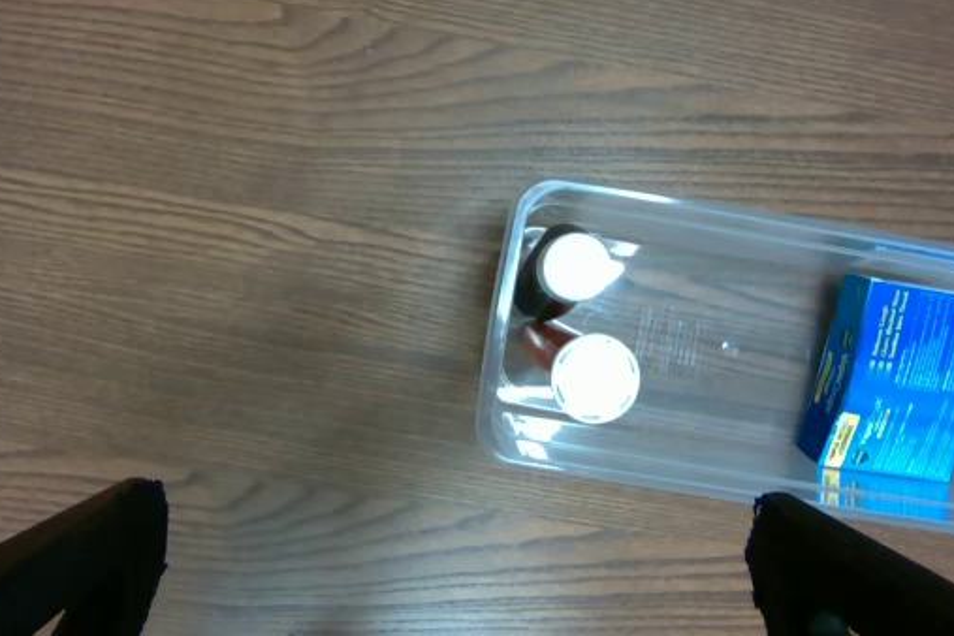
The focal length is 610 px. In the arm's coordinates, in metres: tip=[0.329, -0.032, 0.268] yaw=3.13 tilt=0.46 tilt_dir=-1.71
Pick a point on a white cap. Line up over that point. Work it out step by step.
White cap: pixel (593, 373)
Going straight down, the gripper lands at: (425, 353)
Gap right in the image ≈ 0.062 m
Gap up in the image ≈ 0.006 m (as if seen from straight overhead; perspective puts the point's pixel below the landing spot)
Image right, in the arm's axes = (cos(yaw), sin(yaw)) = (cos(3.13), sin(3.13)) = (-1.000, 0.012)
Image up, in the arm's axes = (-sin(yaw), cos(yaw)) = (-0.012, -1.000)
Move = gap right · image right + gap up · image up = 0.062 · (-1.000, 0.012) + 0.006 · (-0.012, -1.000) = (-0.062, -0.005) m
Goal = tip + move = (0.329, -0.032) + (-0.062, -0.005) = (0.267, -0.037) m
Distance to move = √((-0.062)² + (-0.005)²) = 0.062 m
Lined up already (within 0.02 m)? 0.062 ≥ 0.02, so no
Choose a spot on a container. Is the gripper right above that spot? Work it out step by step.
Container: pixel (714, 305)
Going straight down, the gripper lands at: (425, 353)
Gap right in the image ≈ 0.180 m
Gap up in the image ≈ 0.031 m
Image right, in the arm's axes = (cos(yaw), sin(yaw)) = (cos(3.13), sin(3.13)) = (-1.000, 0.012)
Image up, in the arm's axes = (-sin(yaw), cos(yaw)) = (-0.012, -1.000)
Move = gap right · image right + gap up · image up = 0.180 · (-1.000, 0.012) + 0.031 · (-0.012, -1.000) = (-0.180, -0.029) m
Goal = tip + move = (0.329, -0.032) + (-0.180, -0.029) = (0.149, -0.061) m
Distance to move = √((-0.180)² + (-0.029)²) = 0.182 m
Lined up (within 0.02 m)? 0.182 ≥ 0.02, so no
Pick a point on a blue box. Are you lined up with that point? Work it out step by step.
Blue box: pixel (915, 335)
Going straight down, the gripper lands at: (425, 353)
Gap right in the image ≈ 0.276 m
Gap up in the image ≈ 0.016 m
Image right, in the arm's axes = (cos(yaw), sin(yaw)) = (cos(3.13), sin(3.13)) = (-1.000, 0.012)
Image up, in the arm's axes = (-sin(yaw), cos(yaw)) = (-0.012, -1.000)
Move = gap right · image right + gap up · image up = 0.276 · (-1.000, 0.012) + 0.016 · (-0.012, -1.000) = (-0.276, -0.013) m
Goal = tip + move = (0.329, -0.032) + (-0.276, -0.013) = (0.053, -0.045) m
Distance to move = √((-0.276)² + (-0.013)²) = 0.276 m
Lined up (within 0.02 m)? 0.276 ≥ 0.02, so no
